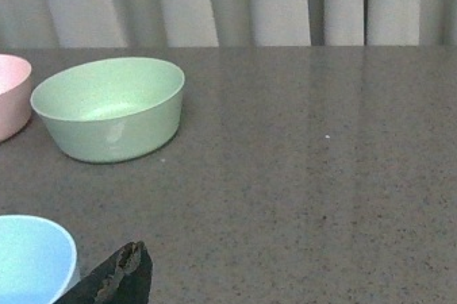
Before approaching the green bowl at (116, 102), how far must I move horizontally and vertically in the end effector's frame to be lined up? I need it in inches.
left: 7.2 / down: 5.9
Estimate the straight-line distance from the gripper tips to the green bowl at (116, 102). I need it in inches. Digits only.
16.8
